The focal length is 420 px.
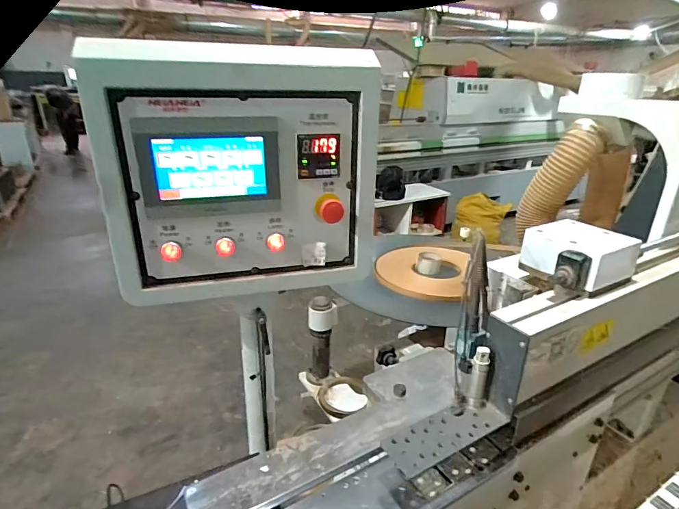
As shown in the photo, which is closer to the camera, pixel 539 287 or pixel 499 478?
pixel 499 478

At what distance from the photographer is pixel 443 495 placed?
704 millimetres

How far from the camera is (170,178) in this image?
0.616 meters

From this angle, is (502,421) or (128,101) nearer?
(128,101)

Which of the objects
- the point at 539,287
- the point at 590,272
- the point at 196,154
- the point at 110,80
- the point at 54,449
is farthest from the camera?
the point at 54,449

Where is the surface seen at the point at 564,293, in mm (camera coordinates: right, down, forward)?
(432, 76, 807)

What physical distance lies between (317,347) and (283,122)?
0.921 m

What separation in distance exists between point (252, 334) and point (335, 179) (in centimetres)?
33.5

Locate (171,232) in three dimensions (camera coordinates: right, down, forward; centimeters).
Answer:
(-25.9, -3.4, 64.6)

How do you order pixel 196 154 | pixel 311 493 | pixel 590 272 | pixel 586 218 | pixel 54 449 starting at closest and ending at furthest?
pixel 196 154 → pixel 311 493 → pixel 590 272 → pixel 586 218 → pixel 54 449

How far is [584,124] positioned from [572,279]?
0.579 metres

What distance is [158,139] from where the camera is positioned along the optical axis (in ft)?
1.928

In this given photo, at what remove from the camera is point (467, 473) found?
74.4 centimetres

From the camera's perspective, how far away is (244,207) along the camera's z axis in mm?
665

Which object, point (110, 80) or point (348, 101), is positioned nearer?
point (110, 80)

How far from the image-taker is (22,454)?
1.738 meters

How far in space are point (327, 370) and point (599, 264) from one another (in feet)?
2.979

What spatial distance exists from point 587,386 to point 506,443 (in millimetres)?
242

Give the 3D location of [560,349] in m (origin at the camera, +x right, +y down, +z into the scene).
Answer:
(0.401, 0.173, 0.762)

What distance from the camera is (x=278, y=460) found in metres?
0.721

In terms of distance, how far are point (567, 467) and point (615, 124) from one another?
878 millimetres

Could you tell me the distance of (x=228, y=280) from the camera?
0.697m

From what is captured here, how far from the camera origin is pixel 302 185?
26.73 inches
